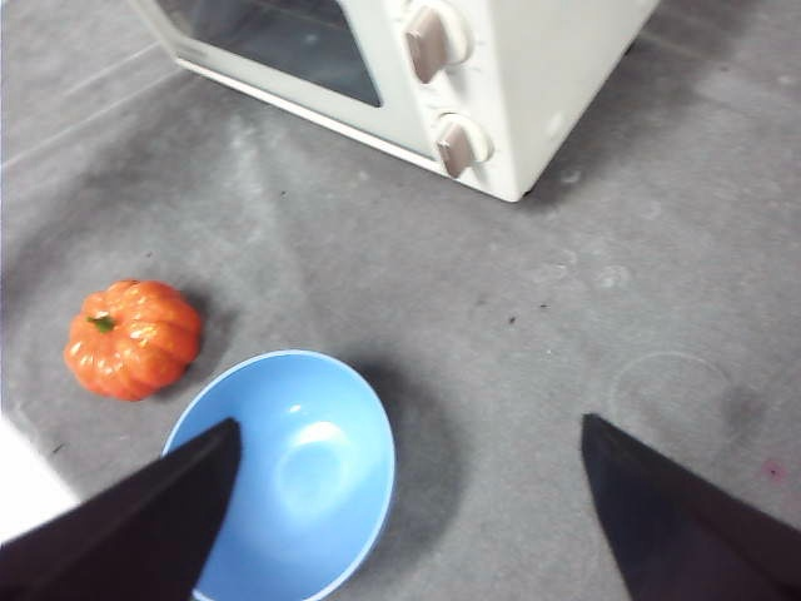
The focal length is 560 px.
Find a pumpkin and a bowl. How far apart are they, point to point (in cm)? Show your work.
Pumpkin: at (132, 339), depth: about 36.6 cm
Bowl: at (302, 471), depth: about 34.5 cm
Difference in the image plane: about 13.8 cm
Depth difference = 36.6 - 34.5 = 2.1 cm
Total distance = sqrt(difference in the image plane^2 + depth difference^2) = sqrt(13.8^2 + 2.1^2) = 14.0 cm
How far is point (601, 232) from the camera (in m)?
0.368
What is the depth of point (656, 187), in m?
0.372
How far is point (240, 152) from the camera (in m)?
0.483
